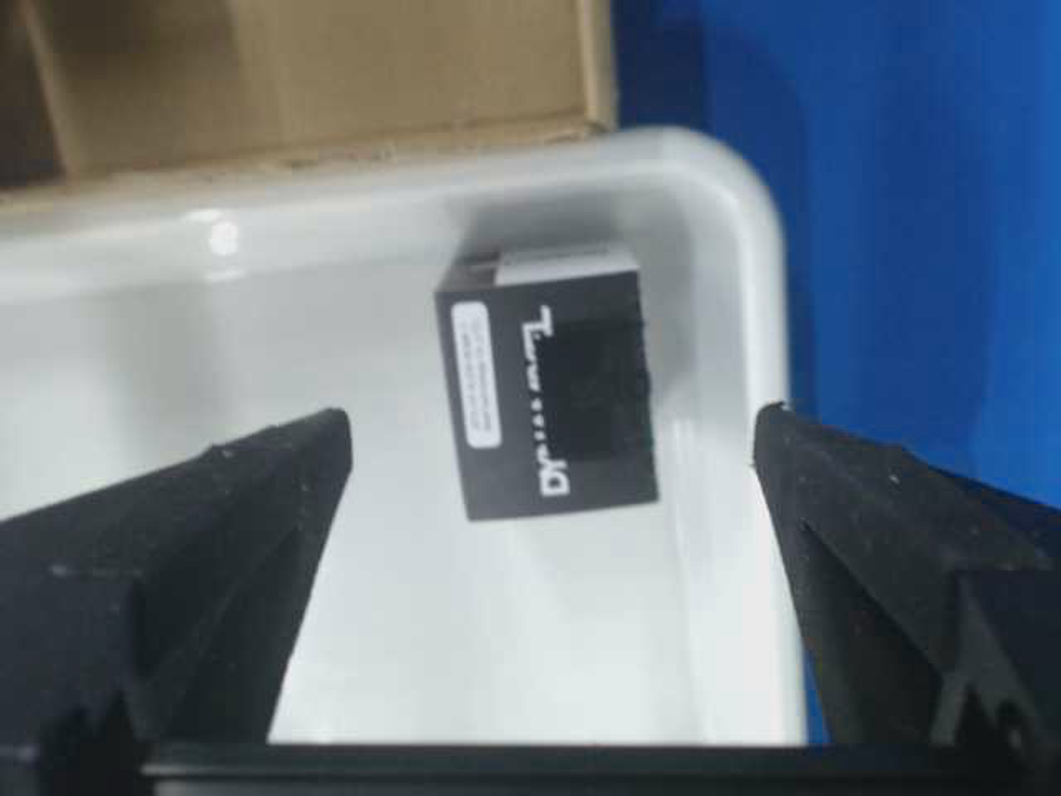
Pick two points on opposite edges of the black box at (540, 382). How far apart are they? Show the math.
True span ~ 4.6 cm
Edge pixels: (449, 392), (647, 371)
Span in the image = sqrt((647 - 449)**2 + (392 - 371)**2) = 199 px
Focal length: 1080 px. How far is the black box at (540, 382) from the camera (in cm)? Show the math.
Depth = focal length * true span / span in the image = 1080 * 4.6 / 199 = 25.0 cm
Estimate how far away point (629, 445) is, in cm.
25.6
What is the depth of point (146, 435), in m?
0.314
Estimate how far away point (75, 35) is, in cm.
28.1
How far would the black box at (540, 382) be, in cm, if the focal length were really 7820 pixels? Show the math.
Depth = focal length * true span / span in the image = 7820 * 4.6 / 199 = 180.8 cm
